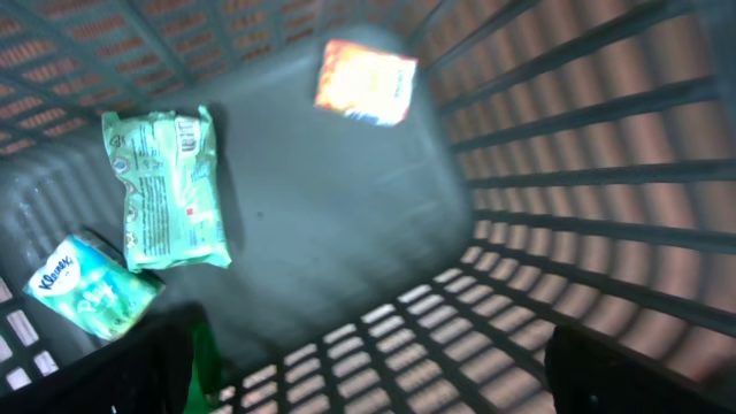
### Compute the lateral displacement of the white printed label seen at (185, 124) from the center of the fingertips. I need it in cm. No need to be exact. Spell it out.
fourteen centimetres left

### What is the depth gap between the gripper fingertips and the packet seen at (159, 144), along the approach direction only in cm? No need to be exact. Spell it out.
nineteen centimetres

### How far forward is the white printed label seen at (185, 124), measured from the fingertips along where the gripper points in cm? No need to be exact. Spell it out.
twenty centimetres

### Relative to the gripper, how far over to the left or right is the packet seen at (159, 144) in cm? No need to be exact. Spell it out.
fifteen centimetres left

